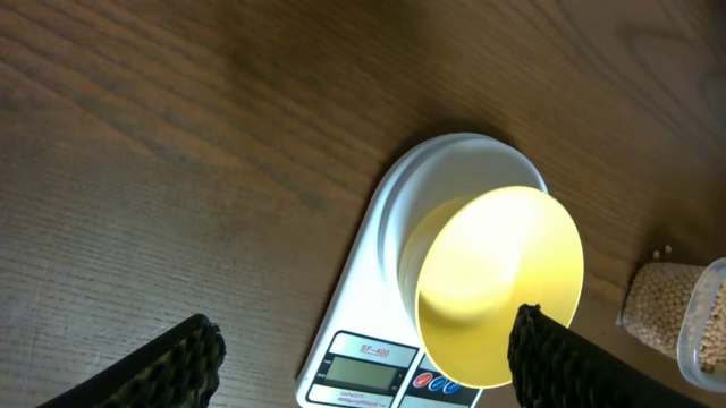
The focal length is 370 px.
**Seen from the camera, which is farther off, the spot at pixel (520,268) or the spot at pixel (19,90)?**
spot at pixel (520,268)

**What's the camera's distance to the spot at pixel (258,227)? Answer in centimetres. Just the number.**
23.3

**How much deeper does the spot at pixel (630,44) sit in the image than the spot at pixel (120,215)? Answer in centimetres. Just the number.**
14.0

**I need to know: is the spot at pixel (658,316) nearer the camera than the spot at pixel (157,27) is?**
no

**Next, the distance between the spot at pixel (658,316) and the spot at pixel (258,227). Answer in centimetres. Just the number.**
37.9

